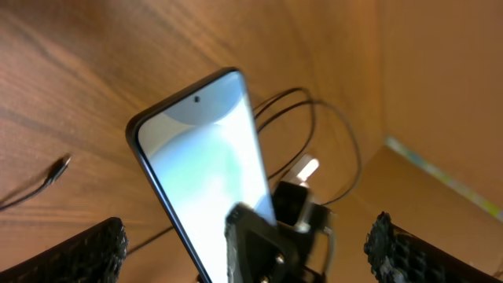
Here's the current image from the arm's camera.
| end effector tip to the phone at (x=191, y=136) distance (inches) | 2 |
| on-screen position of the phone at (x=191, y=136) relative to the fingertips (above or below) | above |
